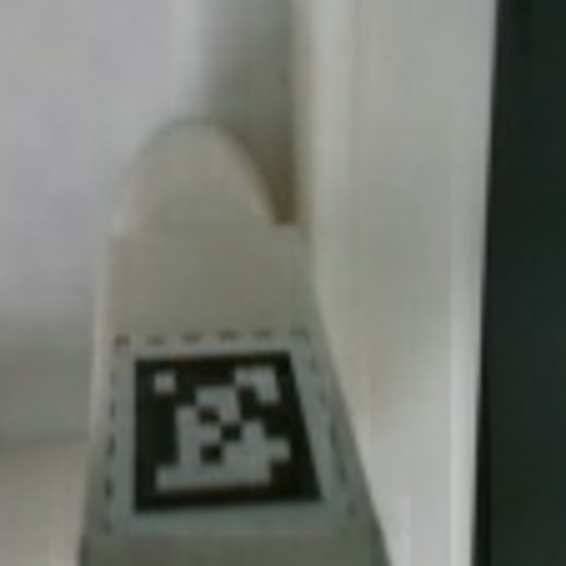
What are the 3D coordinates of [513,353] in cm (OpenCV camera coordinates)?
(4.7, 0.8, 17.1)

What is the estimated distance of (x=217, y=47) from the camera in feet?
0.472

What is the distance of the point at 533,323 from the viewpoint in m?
0.170

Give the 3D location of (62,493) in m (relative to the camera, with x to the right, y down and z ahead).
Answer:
(-0.041, 0.022, 0.146)

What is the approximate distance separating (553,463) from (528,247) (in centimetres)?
3.0

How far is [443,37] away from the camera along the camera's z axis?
122mm

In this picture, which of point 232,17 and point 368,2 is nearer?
point 368,2

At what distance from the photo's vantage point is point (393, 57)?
0.400ft

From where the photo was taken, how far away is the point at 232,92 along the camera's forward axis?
0.146m

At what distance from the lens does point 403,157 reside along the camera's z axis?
0.413 feet

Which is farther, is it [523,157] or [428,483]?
[523,157]

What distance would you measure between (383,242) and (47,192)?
0.204ft

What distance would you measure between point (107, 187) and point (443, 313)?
0.061 meters

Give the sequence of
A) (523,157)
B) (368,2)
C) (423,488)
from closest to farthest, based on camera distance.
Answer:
(368,2) → (423,488) → (523,157)

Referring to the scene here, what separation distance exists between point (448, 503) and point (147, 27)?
70 mm

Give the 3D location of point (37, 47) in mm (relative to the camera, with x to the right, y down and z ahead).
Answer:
(-44, -24, 139)

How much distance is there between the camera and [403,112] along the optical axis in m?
0.124

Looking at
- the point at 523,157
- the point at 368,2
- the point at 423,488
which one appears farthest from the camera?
the point at 523,157

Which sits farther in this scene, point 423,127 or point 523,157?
point 523,157

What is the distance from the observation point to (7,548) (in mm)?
136

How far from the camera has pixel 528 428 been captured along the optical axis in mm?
176

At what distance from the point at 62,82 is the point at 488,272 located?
8.7 centimetres
